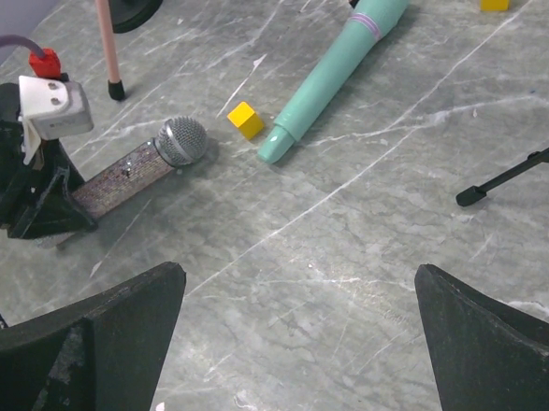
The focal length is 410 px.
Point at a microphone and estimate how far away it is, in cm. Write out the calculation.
Pixel: (174, 149)
Edge pixels: (88, 211), (201, 125)
Size in pixels = sqrt((201 - 88)**2 + (211 - 125)**2) = 142 px
Real size ~ 15.9 cm
Depth = focal length * real size / size in pixels = 410 * 15.9 / 142 = 45.9 cm
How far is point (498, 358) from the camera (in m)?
0.08
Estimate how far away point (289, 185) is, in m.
0.40
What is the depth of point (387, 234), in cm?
34.9
